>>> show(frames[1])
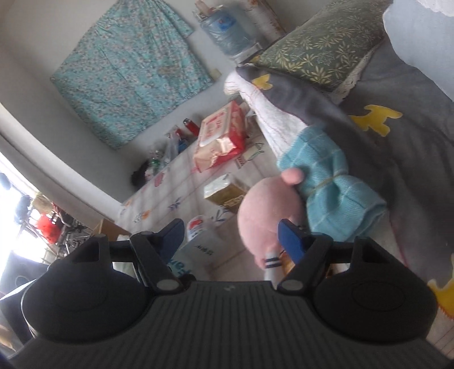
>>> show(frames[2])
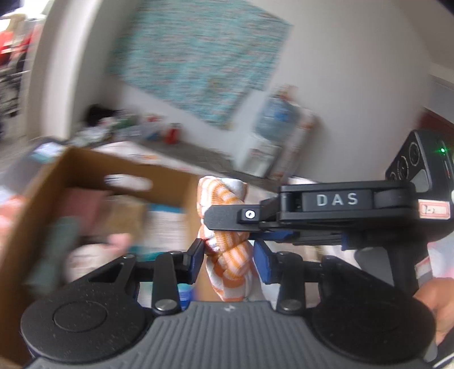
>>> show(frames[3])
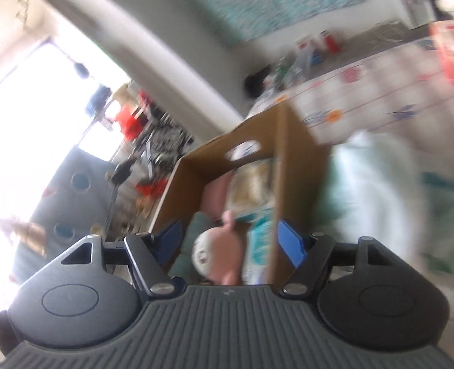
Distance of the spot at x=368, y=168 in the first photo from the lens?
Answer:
Approximately 19.9 centimeters
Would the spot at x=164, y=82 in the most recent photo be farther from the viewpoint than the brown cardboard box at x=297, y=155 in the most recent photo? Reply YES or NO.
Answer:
YES
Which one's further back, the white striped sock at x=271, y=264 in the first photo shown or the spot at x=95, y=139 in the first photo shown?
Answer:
The spot at x=95, y=139 in the first photo shown
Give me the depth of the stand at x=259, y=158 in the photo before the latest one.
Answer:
Approximately 191.2 centimeters
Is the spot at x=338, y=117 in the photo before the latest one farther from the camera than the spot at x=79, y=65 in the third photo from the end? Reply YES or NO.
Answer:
YES
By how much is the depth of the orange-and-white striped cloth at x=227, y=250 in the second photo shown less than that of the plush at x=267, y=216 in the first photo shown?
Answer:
9.5 centimeters
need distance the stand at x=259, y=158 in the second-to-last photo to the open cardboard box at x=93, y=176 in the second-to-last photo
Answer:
Approximately 167.6 centimeters
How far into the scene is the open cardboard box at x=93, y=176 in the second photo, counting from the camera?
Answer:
Approximately 35.0 centimeters
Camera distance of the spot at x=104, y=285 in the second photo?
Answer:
Approximately 6.5 centimeters
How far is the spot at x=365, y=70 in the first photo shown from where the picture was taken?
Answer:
Approximately 31.6 centimeters
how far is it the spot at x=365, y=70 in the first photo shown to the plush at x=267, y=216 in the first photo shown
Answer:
Approximately 34.0 centimeters
